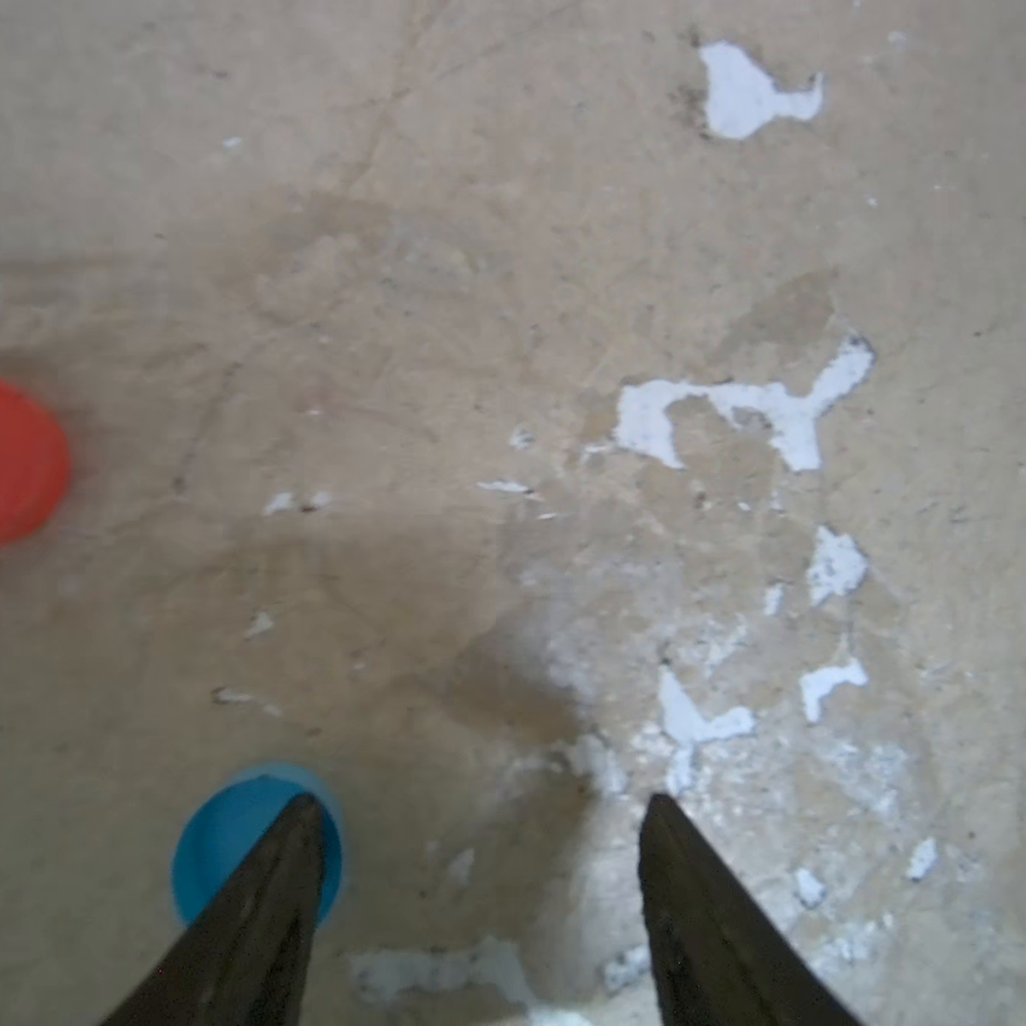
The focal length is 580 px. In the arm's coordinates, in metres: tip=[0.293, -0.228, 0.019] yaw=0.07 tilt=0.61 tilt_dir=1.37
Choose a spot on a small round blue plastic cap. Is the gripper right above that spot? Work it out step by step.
Small round blue plastic cap: at (242, 810)
Where the gripper would land: (479, 807)
Gap right in the picture: about -0.041 m
Gap up in the picture: about 0.004 m
Picture right, in the arm's axes = (cos(yaw), sin(yaw)) = (cos(0.07), sin(0.07)) = (0.998, 0.070)
Picture up, in the arm's axes = (-sin(yaw), cos(yaw)) = (-0.070, 0.998)
Move = gap right * picture right + gap up * picture up = -0.041 * (0.998, 0.070) + 0.004 * (-0.070, 0.998) = (-0.041, 0.001) m
Target = tip + move = (0.293, -0.228) + (-0.041, 0.001) = (0.252, -0.227) m
Length of the move = sqrt((-0.041)^2 + 0.001^2) = 0.041 m
Lined up (within 0.02 m)? 0.041 >= 0.02, so no
